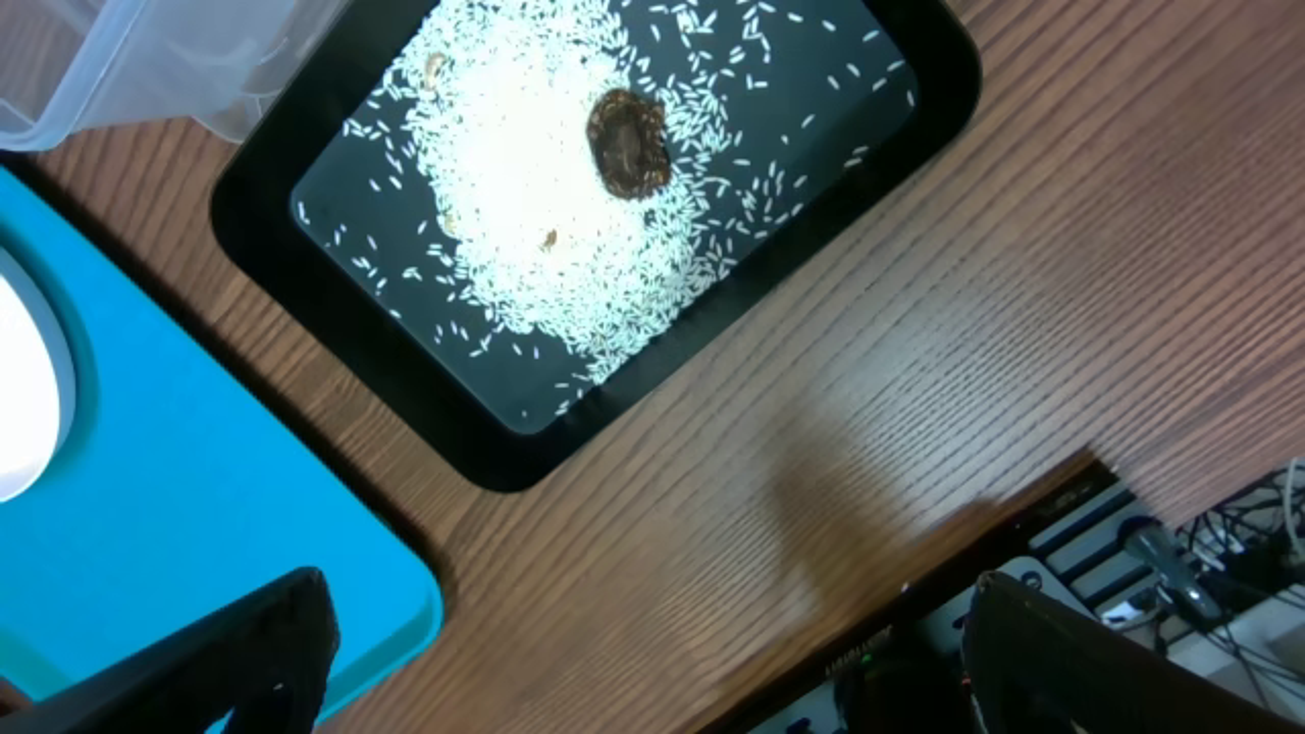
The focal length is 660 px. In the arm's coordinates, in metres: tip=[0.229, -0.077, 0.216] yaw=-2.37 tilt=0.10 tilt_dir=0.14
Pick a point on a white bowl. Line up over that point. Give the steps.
White bowl: at (37, 380)
Spot straight below the gripper: (688, 263)
Offset right in the picture ≈ -0.345 m
Offset up in the picture ≈ -0.069 m
Picture right, in the arm's axes = (cos(yaw), sin(yaw)) = (cos(-2.37), sin(-2.37)) = (-0.717, -0.697)
Picture up, in the arm's axes = (-sin(yaw), cos(yaw)) = (0.697, -0.717)
Move = offset right × picture right + offset up × picture up = -0.345 × (-0.717, -0.697) + (-0.069) × (0.697, -0.717) = (0.199, 0.290) m
New position = tip + move = (0.229, -0.077) + (0.199, 0.290) = (0.428, 0.213) m
Distance to move = √(0.199² + 0.290²) = 0.352 m
Lined up already (within 0.02 m)? 0.352 ≥ 0.02, so no
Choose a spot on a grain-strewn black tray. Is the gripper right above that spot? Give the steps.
Grain-strewn black tray: at (296, 192)
Spot straight below the gripper: (688, 263)
Offset right in the picture ≈ -0.185 m
Offset up in the picture ≈ 0.029 m
Picture right, in the arm's axes = (cos(yaw), sin(yaw)) = (cos(-2.37), sin(-2.37)) = (-0.717, -0.697)
Picture up, in the arm's axes = (-sin(yaw), cos(yaw)) = (0.697, -0.717)
Move = offset right × picture right + offset up × picture up = -0.185 × (-0.717, -0.697) + 0.029 × (0.697, -0.717) = (0.153, 0.108) m
New position = tip + move = (0.229, -0.077) + (0.153, 0.108) = (0.382, 0.031) m
Distance to move = √(0.153² + 0.108²) = 0.187 m
Lined up (within 0.02 m)? 0.187 ≥ 0.02, so no
